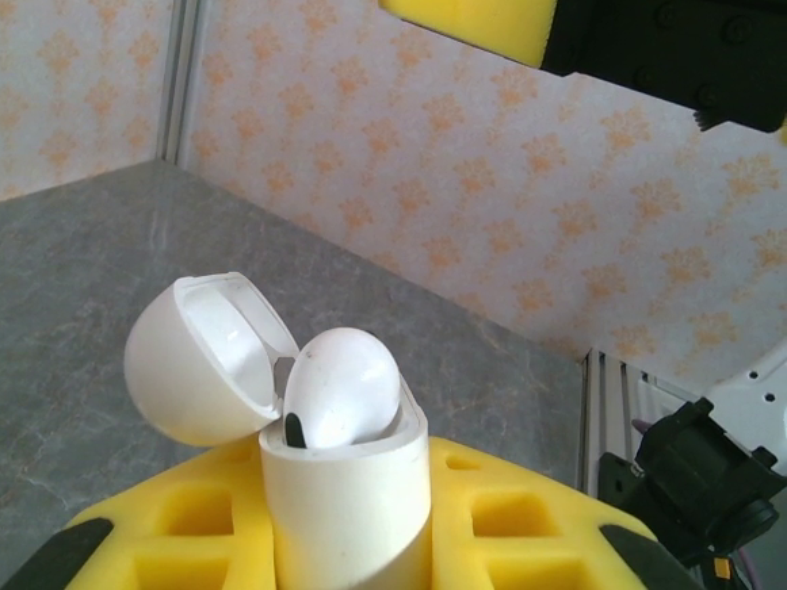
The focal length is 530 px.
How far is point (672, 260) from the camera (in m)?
0.66
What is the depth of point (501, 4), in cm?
11.5
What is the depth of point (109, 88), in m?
0.74
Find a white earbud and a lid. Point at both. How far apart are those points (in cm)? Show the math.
White earbud: at (343, 383), depth ≈ 6.4 cm
Lid: at (205, 347), depth ≈ 5.8 cm
Gap across the image ≈ 1.6 cm
Depth gap = 6.4 - 5.8 = 0.6 cm
Distance = √(gap across the image² + depth gap²) = √(1.6² + 0.6²) = 1.7 cm
